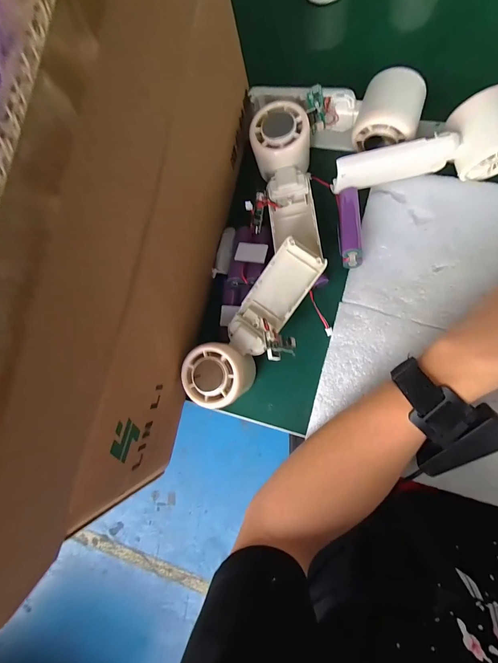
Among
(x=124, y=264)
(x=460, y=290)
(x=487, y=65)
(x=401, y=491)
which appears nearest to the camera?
(x=124, y=264)

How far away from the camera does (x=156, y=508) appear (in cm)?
104.6

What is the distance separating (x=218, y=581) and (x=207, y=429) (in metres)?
0.839

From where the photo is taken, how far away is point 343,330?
0.994 feet

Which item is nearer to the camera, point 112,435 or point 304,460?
point 112,435

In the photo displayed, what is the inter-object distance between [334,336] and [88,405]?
220 mm

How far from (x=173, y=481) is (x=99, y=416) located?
38.95 inches

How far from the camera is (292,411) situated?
0.313 metres

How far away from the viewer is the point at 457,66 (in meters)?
0.469

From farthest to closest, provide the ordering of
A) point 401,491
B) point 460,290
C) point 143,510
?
point 143,510
point 401,491
point 460,290

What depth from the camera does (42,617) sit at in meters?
1.079

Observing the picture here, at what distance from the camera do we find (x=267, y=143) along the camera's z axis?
0.299m

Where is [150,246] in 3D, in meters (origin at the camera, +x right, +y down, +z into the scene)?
(-0.058, -0.050, 0.188)

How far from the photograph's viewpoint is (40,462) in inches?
5.22

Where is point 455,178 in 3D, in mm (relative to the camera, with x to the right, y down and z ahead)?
(196, -145, 297)

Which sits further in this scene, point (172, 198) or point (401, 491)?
point (401, 491)

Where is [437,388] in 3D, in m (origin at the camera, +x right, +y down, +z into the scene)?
(0.131, 0.040, 0.218)

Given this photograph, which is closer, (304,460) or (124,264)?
(124,264)

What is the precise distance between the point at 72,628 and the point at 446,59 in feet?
5.846

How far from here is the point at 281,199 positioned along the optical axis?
1.035 ft

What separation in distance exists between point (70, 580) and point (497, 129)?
5.085ft

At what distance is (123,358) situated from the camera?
18.8cm
